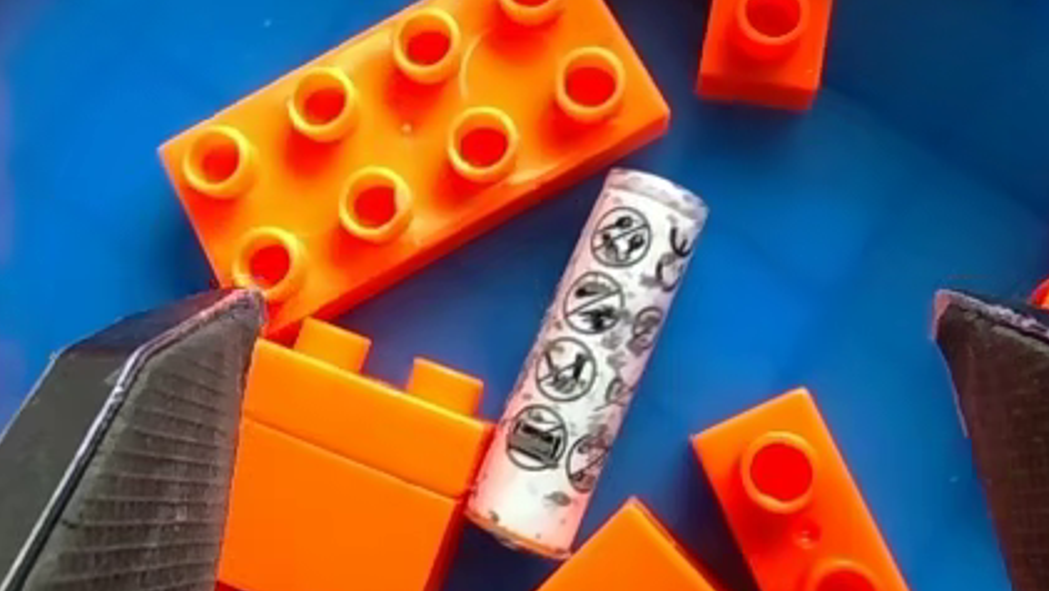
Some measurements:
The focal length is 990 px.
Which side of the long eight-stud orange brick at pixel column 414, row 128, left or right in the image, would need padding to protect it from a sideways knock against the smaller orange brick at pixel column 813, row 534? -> right
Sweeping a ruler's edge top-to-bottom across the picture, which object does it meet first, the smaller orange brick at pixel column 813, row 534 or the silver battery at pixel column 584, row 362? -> the silver battery
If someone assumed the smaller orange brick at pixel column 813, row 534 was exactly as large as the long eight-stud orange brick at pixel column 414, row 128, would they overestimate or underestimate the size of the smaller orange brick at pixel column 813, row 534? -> overestimate
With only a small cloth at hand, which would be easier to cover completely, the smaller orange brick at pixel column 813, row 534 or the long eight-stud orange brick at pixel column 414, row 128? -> the smaller orange brick
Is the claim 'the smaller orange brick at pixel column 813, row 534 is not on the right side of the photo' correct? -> no
